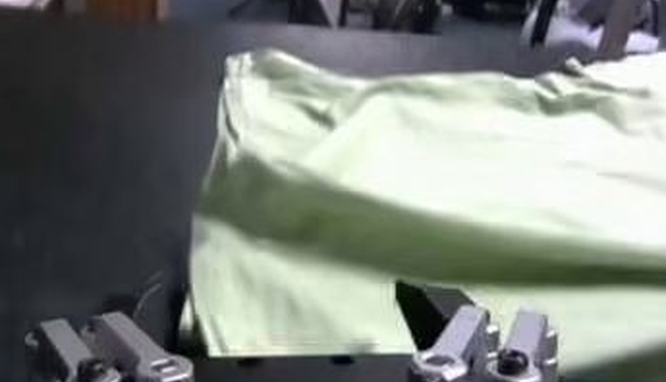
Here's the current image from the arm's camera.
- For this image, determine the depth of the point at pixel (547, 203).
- 37.2 cm, roughly.
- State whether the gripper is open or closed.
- The gripper looks open.
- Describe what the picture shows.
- A piece of light green fabric lies spread with folds on a dark surface, with metallic gripper parts along the bottom edge and a cluttered background at the top.
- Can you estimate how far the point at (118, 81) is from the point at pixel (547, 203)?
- That's roughly 30.4 cm.
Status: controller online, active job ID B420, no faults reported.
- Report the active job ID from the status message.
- B420
